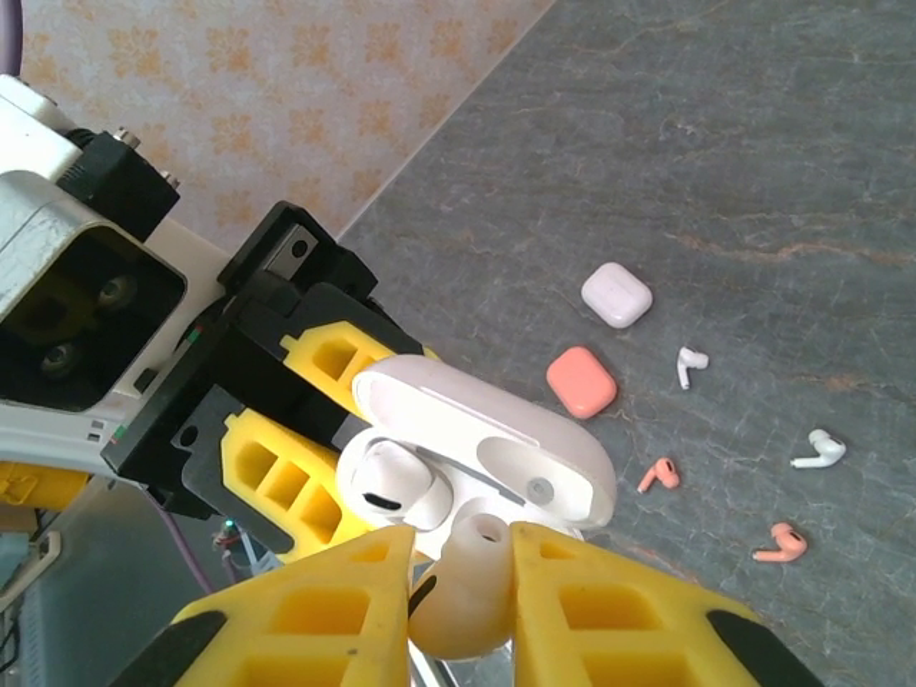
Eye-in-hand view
the white spare at x=617, y=294 depth value = 18.7 inches
the salmon spare at x=581, y=381 camera range = 18.2 inches
the salmon spare at x=581, y=381 width across = 1.8 inches
